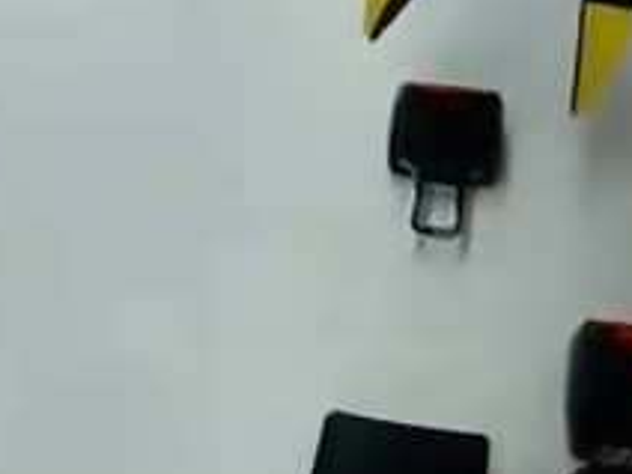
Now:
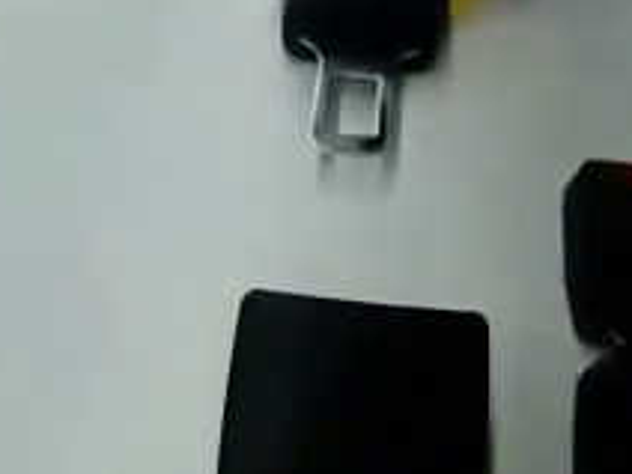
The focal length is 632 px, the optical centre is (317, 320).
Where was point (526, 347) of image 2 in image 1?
[530, 453]
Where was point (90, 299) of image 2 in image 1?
[207, 393]
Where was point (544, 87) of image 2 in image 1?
[573, 245]
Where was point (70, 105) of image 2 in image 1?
[196, 235]
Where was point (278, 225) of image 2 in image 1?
[352, 350]
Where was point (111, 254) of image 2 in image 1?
[225, 361]
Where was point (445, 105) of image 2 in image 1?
[490, 260]
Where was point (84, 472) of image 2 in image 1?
out of view
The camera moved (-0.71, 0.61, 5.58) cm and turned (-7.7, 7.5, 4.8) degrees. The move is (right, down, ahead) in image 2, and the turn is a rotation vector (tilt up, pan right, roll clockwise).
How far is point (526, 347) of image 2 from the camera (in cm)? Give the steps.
Same point in image 1: (530, 453)
Lens distortion: too large to triangulate
Estimated depth ≈ 15.2 cm
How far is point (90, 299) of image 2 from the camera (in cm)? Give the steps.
Same point in image 1: (207, 393)
Lens distortion: too large to triangulate
Estimated depth ≈ 15.4 cm
